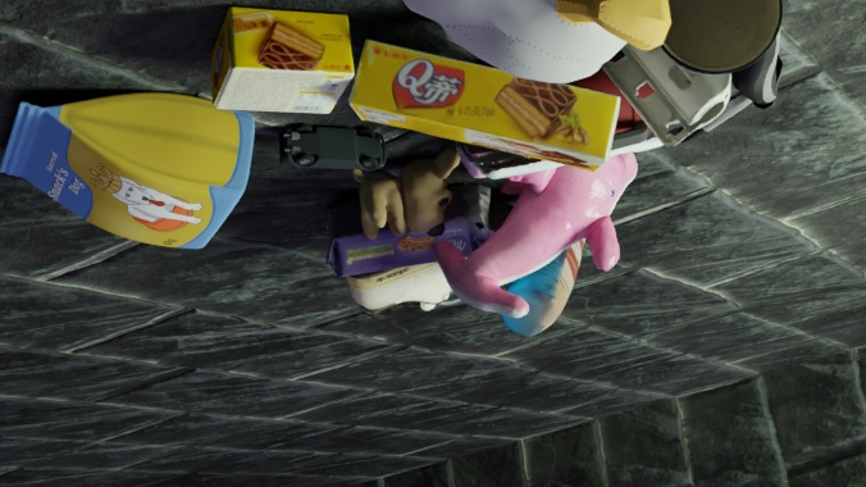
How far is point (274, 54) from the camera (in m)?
0.992
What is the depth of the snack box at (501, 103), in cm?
106.8
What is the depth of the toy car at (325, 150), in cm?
123.0
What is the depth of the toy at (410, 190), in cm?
133.5
